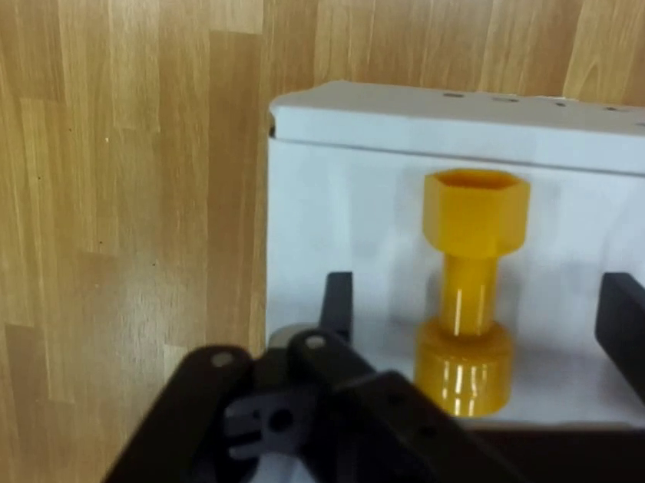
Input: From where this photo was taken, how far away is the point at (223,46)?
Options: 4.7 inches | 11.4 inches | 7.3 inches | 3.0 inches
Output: 11.4 inches
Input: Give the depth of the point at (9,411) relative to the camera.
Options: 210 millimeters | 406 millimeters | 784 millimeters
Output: 406 millimeters
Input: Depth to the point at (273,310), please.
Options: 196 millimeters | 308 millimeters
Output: 196 millimeters
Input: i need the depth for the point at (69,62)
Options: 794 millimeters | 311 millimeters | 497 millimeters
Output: 311 millimeters
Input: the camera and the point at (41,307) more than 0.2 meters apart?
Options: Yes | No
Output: Yes
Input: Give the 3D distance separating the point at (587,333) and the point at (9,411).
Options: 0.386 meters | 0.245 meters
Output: 0.386 meters
